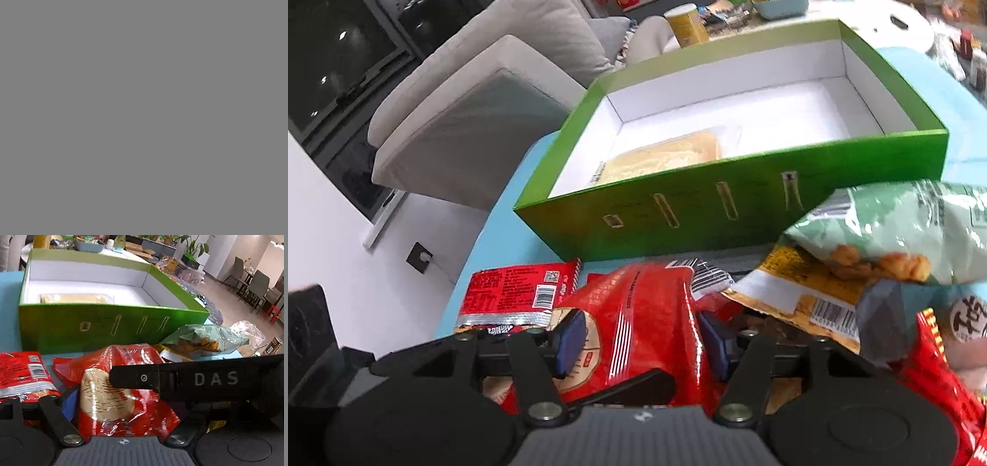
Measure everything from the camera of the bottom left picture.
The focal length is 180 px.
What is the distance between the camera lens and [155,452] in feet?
0.184

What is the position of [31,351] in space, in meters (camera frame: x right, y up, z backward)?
(-0.114, -0.002, -0.159)

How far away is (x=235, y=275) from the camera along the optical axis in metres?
3.798

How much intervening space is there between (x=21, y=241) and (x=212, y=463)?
938 millimetres

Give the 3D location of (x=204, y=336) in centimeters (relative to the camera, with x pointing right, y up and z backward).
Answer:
(7.6, 1.7, -20.8)

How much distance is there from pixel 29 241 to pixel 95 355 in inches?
89.57

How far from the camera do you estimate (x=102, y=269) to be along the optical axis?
35.0 centimetres

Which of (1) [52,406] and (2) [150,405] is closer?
(1) [52,406]

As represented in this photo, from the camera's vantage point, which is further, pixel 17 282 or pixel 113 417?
pixel 17 282

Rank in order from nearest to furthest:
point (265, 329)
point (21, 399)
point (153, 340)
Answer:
point (21, 399) < point (153, 340) < point (265, 329)

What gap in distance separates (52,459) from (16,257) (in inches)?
29.84

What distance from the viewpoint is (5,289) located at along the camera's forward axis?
0.788ft

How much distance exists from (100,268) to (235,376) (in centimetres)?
35.3

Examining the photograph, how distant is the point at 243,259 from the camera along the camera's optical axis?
3812 millimetres

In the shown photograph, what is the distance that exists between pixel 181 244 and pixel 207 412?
3.288 meters

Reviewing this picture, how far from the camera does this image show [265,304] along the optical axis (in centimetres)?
417.0

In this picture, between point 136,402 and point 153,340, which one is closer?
point 136,402

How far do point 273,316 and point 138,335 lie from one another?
17.184 ft

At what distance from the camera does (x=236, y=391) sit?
7.2cm

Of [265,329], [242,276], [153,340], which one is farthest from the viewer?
[242,276]

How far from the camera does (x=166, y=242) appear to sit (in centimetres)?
250.4

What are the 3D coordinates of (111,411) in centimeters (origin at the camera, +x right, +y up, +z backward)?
(-2.1, -4.4, -12.4)

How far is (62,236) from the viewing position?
33.27 inches
